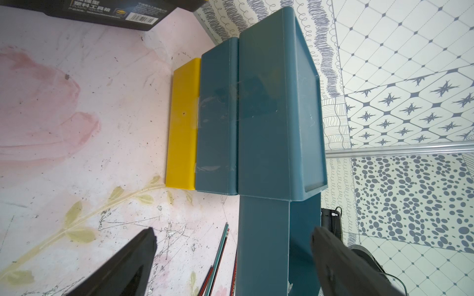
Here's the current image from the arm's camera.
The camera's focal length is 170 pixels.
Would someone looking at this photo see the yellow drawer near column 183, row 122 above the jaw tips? Yes
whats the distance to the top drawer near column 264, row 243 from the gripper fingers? 9.5 centimeters
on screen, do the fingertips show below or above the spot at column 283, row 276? Above
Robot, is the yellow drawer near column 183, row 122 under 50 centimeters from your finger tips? Yes
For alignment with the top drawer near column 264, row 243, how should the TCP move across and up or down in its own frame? Right 3.2 centimeters / down 7.6 centimeters
